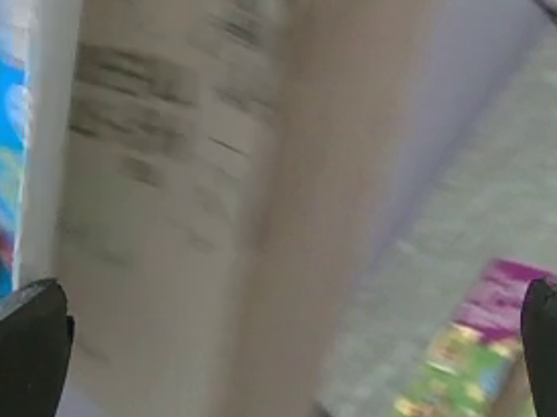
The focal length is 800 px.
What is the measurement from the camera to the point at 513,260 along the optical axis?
66.1cm

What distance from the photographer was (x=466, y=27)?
884 mm

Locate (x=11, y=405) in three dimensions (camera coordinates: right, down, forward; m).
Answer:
(-0.041, 0.030, 0.124)

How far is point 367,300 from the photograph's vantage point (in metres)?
0.831

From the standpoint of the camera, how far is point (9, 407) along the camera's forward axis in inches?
4.90

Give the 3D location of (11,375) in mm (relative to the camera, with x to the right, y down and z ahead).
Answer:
(-41, 26, 124)

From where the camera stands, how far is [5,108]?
0.769ft

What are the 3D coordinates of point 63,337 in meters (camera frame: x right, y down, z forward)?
(-0.040, 0.024, 0.149)

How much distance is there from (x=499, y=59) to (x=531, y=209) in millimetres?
277

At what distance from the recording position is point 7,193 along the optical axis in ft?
0.774

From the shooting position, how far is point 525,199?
2.301 ft

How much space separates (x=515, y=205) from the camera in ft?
2.321

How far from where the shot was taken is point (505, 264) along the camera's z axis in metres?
0.622
